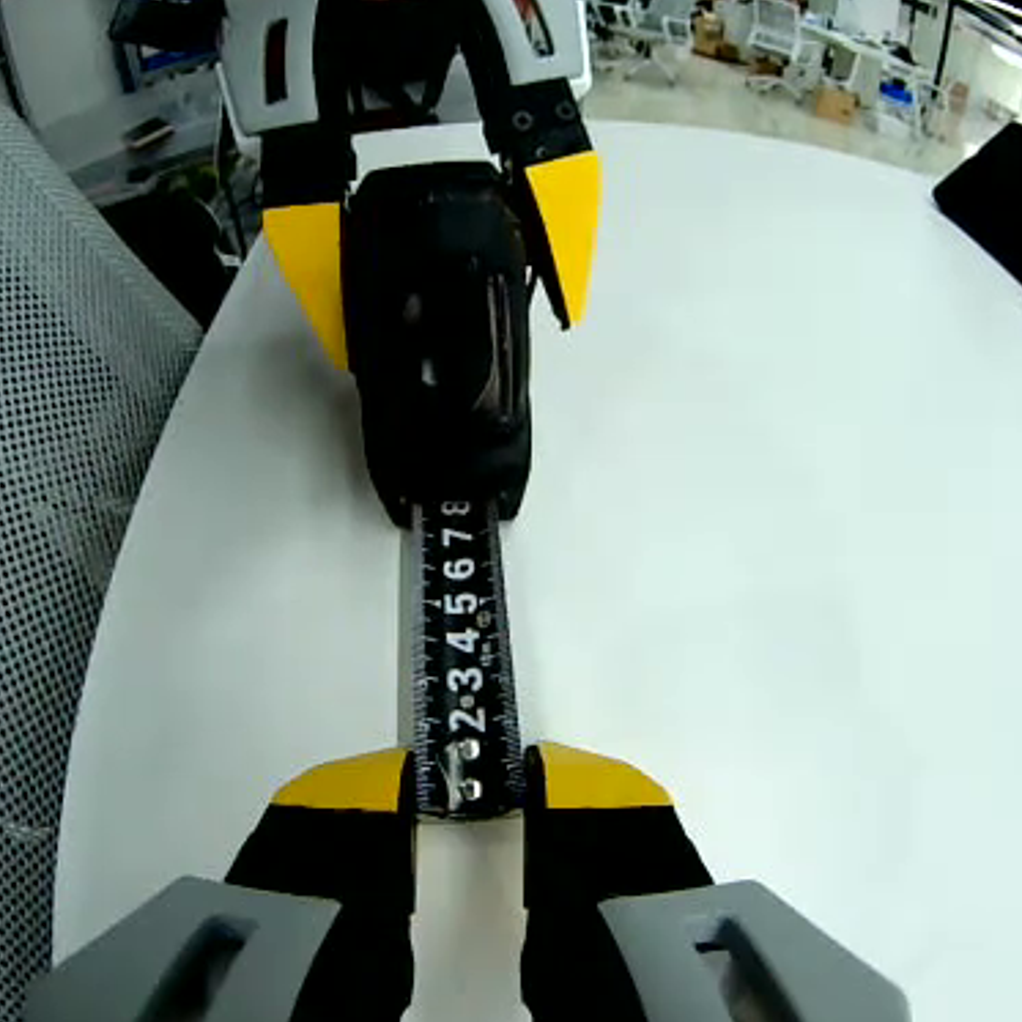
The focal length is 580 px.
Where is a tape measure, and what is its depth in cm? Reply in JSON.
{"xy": [469, 774], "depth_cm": 11.0}
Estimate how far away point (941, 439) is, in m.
0.178
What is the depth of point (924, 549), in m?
0.149
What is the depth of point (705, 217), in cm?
28.4
